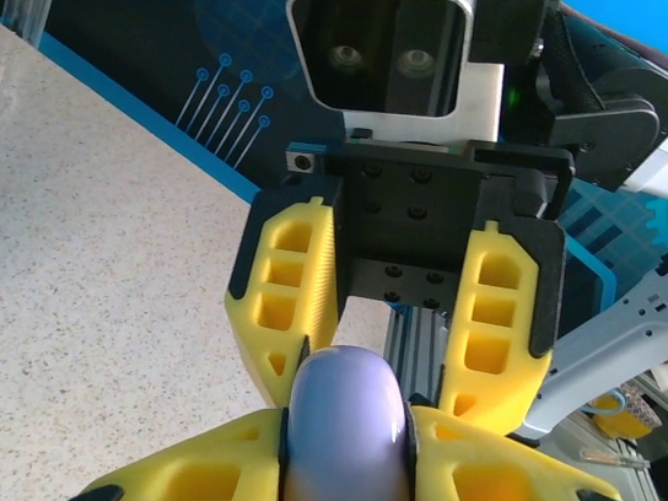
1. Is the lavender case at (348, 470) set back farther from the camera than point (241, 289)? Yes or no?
no
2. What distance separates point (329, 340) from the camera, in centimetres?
approximately 16.2 cm
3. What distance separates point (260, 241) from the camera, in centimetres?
approximately 14.4 cm
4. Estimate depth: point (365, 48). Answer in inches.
approximately 4.8 in
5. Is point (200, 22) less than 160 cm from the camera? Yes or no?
yes
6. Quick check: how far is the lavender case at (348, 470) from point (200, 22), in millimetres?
approximately 723 mm
